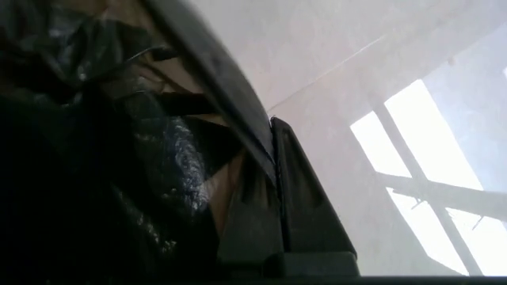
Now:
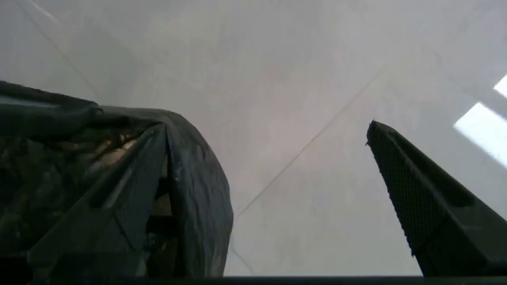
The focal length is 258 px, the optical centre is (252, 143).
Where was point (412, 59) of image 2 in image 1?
[372, 43]
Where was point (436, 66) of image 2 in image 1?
[388, 56]
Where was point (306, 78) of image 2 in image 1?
[275, 27]
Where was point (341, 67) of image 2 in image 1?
[311, 27]
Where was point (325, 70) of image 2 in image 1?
[296, 24]
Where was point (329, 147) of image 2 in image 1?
[280, 108]
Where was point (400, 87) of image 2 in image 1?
[356, 66]
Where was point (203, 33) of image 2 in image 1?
out of view
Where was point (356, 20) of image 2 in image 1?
out of view
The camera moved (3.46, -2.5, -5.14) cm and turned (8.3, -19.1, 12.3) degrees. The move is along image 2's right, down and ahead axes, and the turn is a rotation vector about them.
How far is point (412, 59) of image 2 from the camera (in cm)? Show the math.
Match in image 1: (372, 43)
Lens distortion: small
Without the rotation = (372, 43) rotated by (-8.3, 19.1, -12.3) degrees = (461, 30)
Shift in x = 461 - 412 = 49 px
Pixels from centre = 461 - 252 = 209 px
Depth = (focal length * move right - pixels from centre * move ahead) / shift = (258 * 3.46 - 209 * (-5.14)) / 49 = (892.68 - (-1074.26)) / 49 = 1966.94 / 49 = 40.1 cm
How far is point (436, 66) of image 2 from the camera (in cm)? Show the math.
Match in image 1: (388, 56)
Lens distortion: small
Without the rotation = (388, 56) rotated by (-8.3, 19.1, -12.3) degrees = (489, 37)
Shift in x = 489 - 436 = 53 px
Pixels from centre = 489 - 252 = 237 px
Depth = (focal length * move right - pixels from centre * move ahead) / shift = (258 * 3.46 - 237 * (-5.14)) / 53 = (892.68 - (-1218.18)) / 53 = 2110.86 / 53 = 39.8 cm
